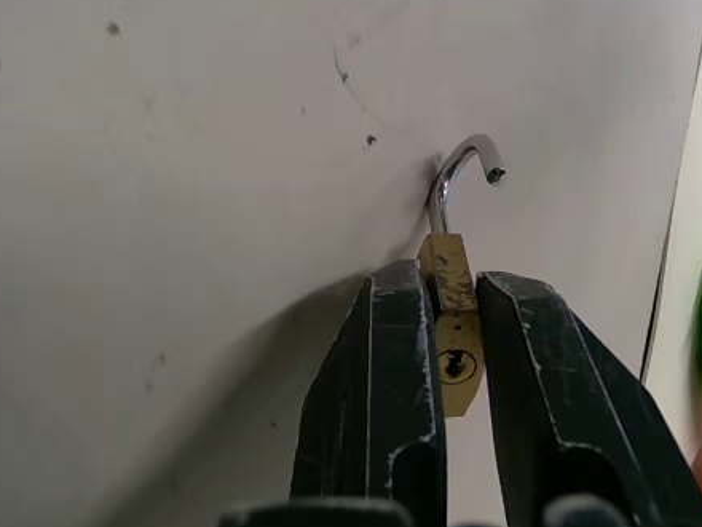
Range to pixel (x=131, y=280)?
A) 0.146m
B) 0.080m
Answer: B)
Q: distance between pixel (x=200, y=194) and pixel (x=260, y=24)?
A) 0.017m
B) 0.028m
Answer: B)
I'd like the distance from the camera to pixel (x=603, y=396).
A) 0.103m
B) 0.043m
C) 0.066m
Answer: C)
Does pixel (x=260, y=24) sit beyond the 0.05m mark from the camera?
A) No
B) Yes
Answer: B)
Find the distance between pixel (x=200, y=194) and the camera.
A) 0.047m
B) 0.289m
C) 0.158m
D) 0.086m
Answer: D)
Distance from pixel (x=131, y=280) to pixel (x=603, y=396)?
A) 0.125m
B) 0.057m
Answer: B)
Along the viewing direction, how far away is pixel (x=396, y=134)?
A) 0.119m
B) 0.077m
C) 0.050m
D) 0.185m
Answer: A)
